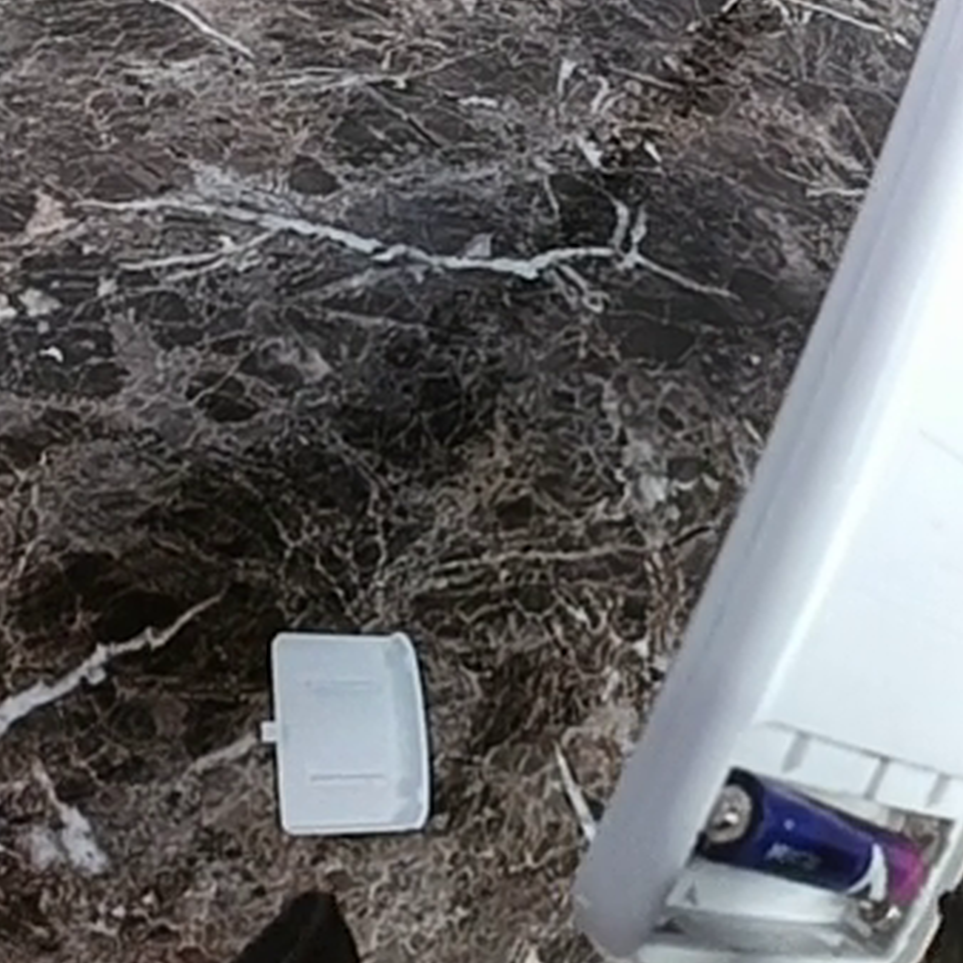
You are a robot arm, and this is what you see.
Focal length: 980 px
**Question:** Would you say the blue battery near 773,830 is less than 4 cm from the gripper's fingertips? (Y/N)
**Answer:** Y

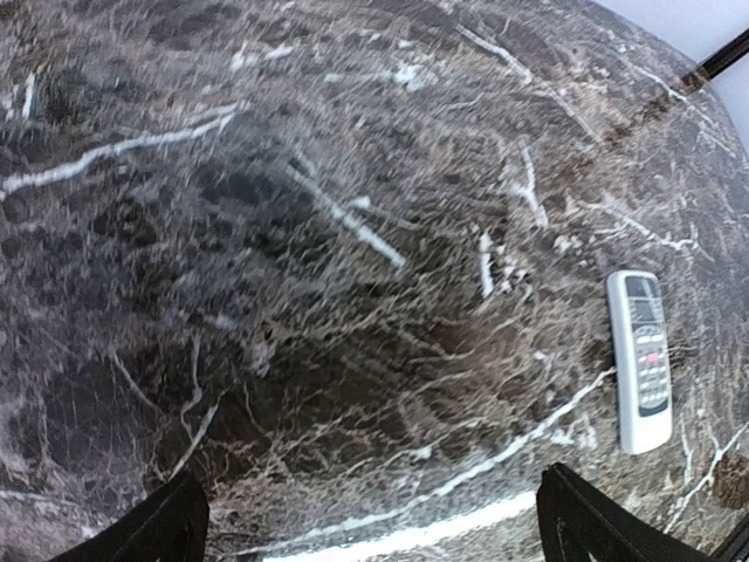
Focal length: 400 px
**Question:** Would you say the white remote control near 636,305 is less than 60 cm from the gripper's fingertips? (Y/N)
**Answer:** Y

